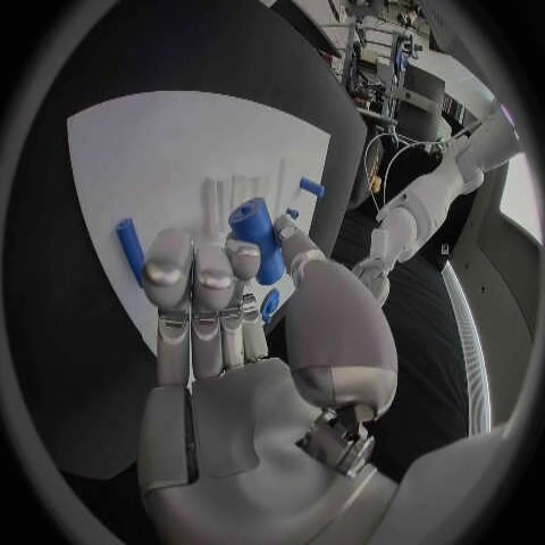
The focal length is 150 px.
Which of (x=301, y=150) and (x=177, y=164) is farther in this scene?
(x=301, y=150)

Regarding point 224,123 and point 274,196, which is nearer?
point 224,123

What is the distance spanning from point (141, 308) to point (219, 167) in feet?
0.456

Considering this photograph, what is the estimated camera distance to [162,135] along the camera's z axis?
0.267ft

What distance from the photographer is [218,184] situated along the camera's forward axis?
139 mm

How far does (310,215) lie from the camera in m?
0.340

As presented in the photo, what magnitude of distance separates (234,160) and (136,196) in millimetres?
97

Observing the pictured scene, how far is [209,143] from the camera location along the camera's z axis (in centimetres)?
11.3

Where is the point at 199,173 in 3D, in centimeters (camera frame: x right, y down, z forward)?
(-6.2, -7.1, 11.9)

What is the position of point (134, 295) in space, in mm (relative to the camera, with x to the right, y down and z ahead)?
(-128, 19, 112)

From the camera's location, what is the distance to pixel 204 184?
0.422 ft

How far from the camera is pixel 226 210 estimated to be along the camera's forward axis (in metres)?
0.161

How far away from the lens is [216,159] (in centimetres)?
12.5

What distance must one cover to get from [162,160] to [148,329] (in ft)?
0.465

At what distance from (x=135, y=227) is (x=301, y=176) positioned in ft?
0.793

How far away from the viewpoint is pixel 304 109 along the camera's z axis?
0.586 feet

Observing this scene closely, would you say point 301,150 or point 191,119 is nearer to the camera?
point 191,119
